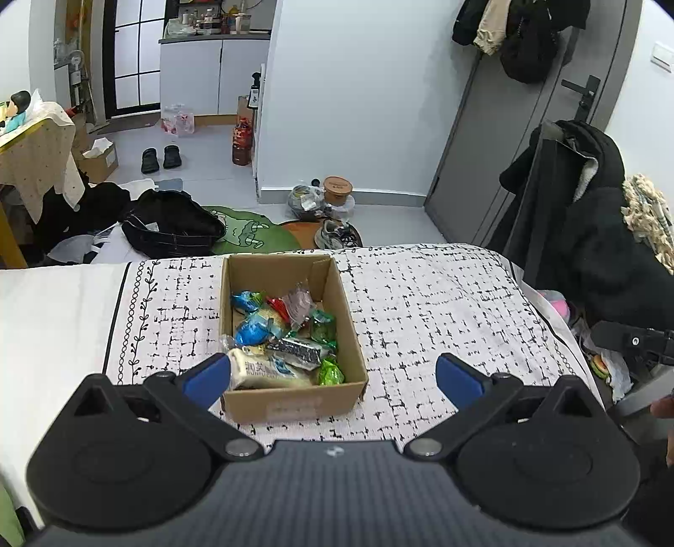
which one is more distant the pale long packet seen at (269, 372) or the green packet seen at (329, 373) The green packet is more distant.
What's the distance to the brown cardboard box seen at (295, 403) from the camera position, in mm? 314 mm, roughly.
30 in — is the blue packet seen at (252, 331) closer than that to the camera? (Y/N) Y.
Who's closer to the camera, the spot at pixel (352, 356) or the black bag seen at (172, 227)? The closer one is the spot at pixel (352, 356).
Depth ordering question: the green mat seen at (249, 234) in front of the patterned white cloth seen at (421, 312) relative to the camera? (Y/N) N.
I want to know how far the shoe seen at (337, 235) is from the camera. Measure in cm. Approximately 119.2 cm.
